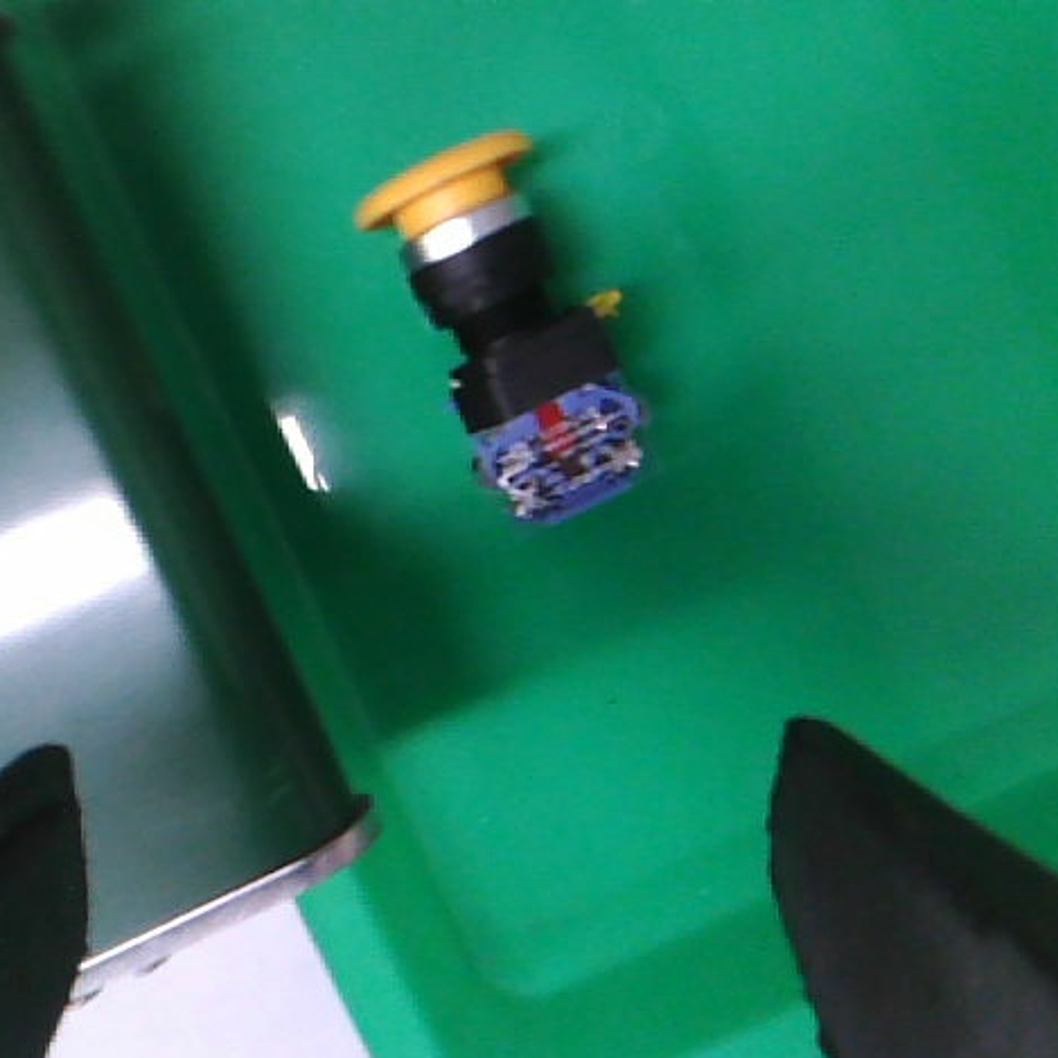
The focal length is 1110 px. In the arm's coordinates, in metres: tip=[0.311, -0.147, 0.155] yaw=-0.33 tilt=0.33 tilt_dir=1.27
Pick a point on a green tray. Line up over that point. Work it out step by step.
Green tray: at (862, 215)
Going straight down, the gripper lands at: (446, 637)
Error right in the image ≈ 0.095 m
Error up in the image ≈ 0.094 m
Image right, in the arm's axes = (cos(yaw), sin(yaw)) = (cos(-0.33), sin(-0.33)) = (0.946, -0.324)
Image up, in the arm's axes = (-sin(yaw), cos(yaw)) = (0.324, 0.946)
Move = error right · image right + error up · image up = 0.095 · (0.946, -0.324) + 0.094 · (0.324, 0.946) = (0.120, 0.058) m
New position = tip + move = (0.311, -0.147) + (0.120, 0.058) = (0.431, -0.089) m
Length of the move = √(0.120² + 0.058²) = 0.133 m
Lined up to begin with (within 0.02 m)? 0.133 ≥ 0.02, so no
